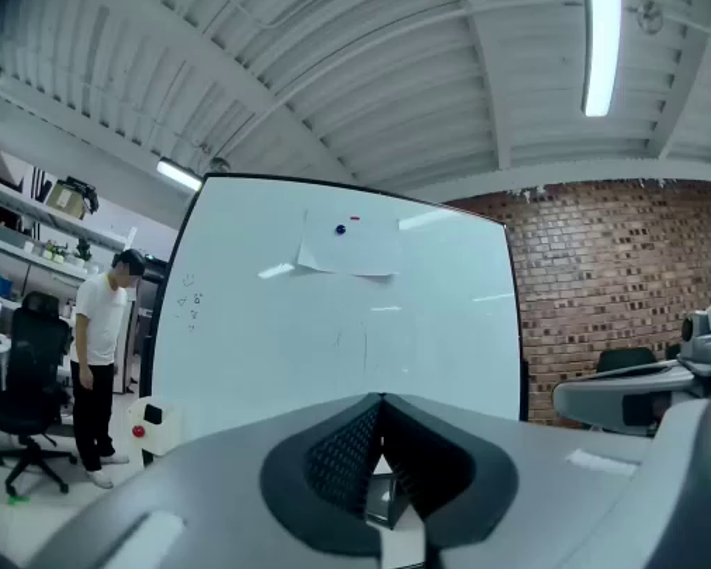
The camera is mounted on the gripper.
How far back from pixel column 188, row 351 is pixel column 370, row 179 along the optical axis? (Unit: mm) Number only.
1669
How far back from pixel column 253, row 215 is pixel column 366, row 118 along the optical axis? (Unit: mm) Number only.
876
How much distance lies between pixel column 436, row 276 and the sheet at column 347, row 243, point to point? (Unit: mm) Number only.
289
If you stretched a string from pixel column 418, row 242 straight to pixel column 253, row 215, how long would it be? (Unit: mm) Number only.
514
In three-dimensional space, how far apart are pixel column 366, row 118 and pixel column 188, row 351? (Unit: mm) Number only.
1896
